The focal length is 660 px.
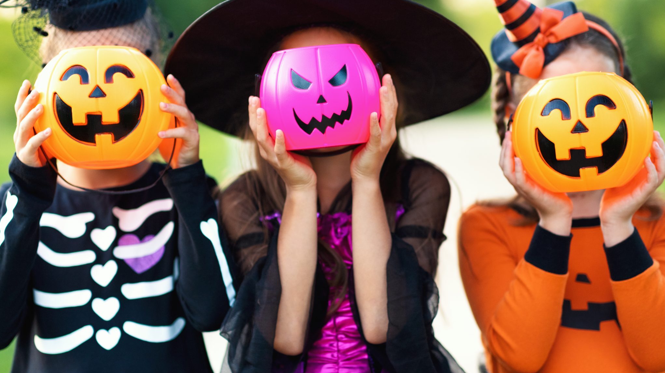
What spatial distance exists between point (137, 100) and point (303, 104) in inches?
24.1

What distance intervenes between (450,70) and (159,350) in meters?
1.72

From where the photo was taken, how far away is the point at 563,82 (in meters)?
2.47

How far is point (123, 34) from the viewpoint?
2.79 metres

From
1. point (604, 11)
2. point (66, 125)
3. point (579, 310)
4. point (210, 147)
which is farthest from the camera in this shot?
point (604, 11)

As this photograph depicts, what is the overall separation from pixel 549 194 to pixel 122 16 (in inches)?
75.0

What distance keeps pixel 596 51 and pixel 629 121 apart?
25.0 inches

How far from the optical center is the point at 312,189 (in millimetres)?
2548

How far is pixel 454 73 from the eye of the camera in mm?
2942

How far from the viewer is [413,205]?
2.75m

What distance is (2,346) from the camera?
2631 millimetres

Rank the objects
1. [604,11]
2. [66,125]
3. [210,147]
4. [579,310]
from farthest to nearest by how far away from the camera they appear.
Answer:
[604,11]
[210,147]
[579,310]
[66,125]

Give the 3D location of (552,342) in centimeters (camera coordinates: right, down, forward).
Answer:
(88, 62, 266)

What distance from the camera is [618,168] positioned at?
2399 mm

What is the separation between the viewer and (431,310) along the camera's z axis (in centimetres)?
251

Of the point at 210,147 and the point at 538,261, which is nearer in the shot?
the point at 538,261

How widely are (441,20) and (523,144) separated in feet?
1.88

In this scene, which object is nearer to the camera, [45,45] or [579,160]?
[579,160]

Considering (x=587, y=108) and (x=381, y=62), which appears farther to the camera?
(x=381, y=62)

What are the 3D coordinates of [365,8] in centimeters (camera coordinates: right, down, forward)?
(13, -68, 253)

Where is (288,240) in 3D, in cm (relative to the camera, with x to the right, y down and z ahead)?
(-17, 20, 250)

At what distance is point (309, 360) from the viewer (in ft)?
8.73

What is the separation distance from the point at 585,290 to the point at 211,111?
1848mm
